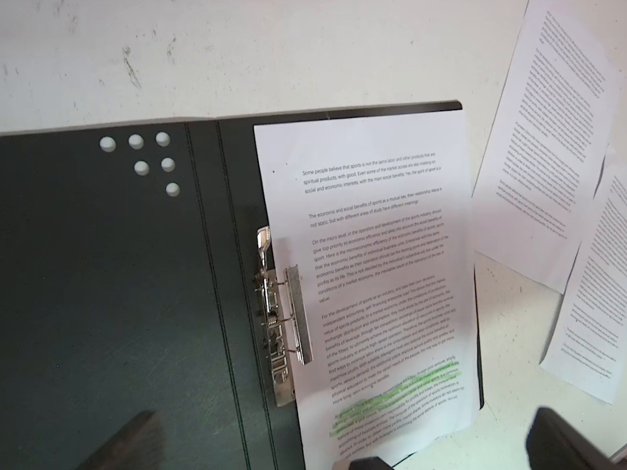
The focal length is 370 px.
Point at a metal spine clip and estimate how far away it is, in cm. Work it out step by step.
Position in the image: (267, 283)
Opposite edges: (263, 318), (304, 311)
Span in pixels = √((304 - 263)² + (318 - 311)²) = 42 px
Real span ≈ 3.2 cm
Distance = focal length · real span / span in pixels = 370 · 3.2 / 42 = 28.2 cm
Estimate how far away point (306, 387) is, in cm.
29.6
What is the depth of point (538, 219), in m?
0.439
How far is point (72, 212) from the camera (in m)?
0.214
